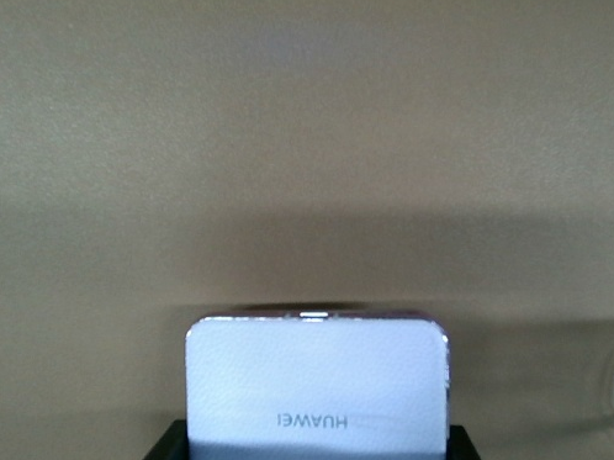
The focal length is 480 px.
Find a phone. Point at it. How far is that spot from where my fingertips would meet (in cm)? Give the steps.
Where the fingertips would meet: pixel (324, 440), depth ≈ 16.4 cm
Phone: pixel (318, 407), depth ≈ 13.5 cm
Ahead = object depth - fingertip depth = 13.5 - 16.4 = -2.9 cm
Right of the fingertips ≈ 0.0 cm
Down from the fingertips ≈ -2.0 cm
Straight-line distance = sqrt(ahead^2 + right^2 + down^2) = sqrt((-2.9)^2 + 0.0^2 + (-2.0)^2) = 3.5 cm
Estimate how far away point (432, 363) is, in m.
0.132
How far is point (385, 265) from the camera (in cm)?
17.1
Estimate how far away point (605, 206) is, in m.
0.178
